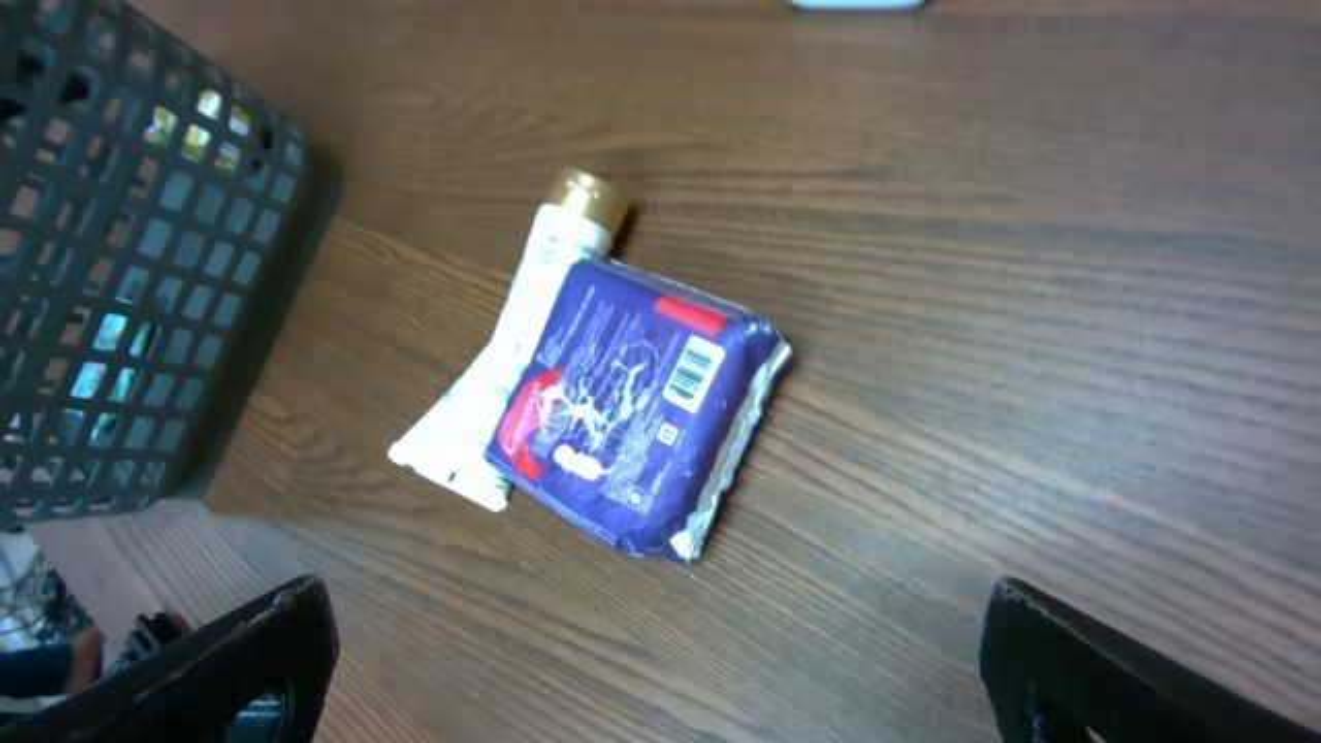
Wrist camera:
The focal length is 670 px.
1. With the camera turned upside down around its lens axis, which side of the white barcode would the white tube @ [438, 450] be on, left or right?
right
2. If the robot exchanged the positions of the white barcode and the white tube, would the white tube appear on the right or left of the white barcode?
right
